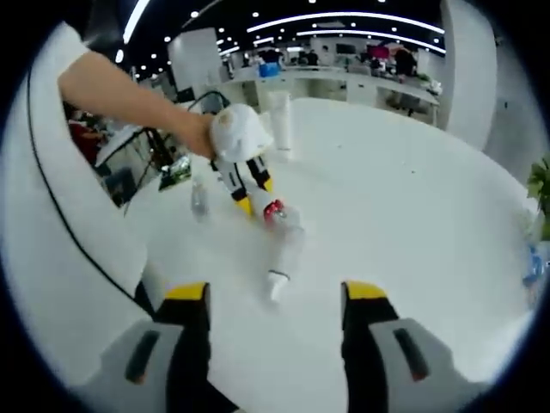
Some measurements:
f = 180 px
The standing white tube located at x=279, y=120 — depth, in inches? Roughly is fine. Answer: approx. 15 inches
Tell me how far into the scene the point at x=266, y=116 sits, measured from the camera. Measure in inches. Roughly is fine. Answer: approx. 31 inches
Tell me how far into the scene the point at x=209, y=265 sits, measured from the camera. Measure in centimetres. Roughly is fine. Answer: approx. 28 centimetres
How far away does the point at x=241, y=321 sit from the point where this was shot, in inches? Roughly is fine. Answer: approx. 8 inches
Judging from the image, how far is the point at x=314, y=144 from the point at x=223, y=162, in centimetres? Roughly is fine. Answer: approx. 34 centimetres
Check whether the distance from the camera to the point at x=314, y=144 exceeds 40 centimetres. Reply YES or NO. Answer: YES
